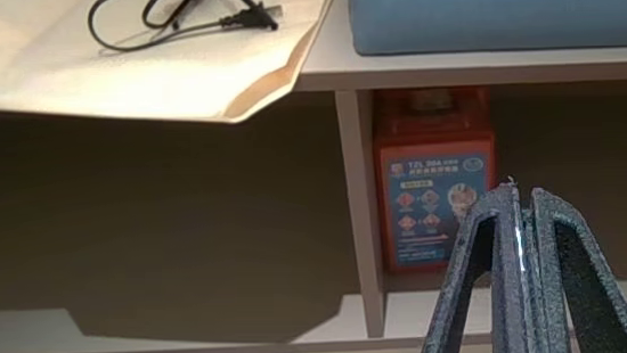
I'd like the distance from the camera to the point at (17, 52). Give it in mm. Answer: 699
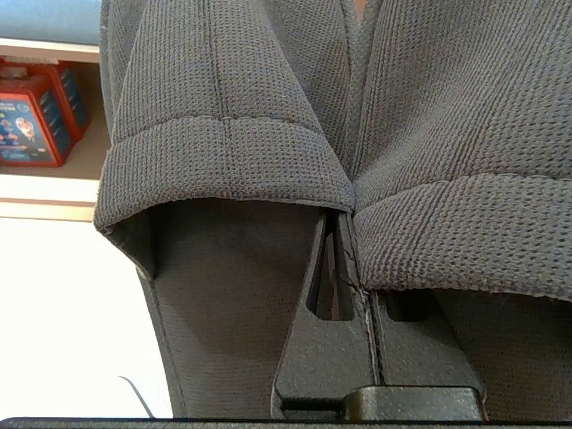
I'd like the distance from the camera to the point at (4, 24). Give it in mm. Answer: 663
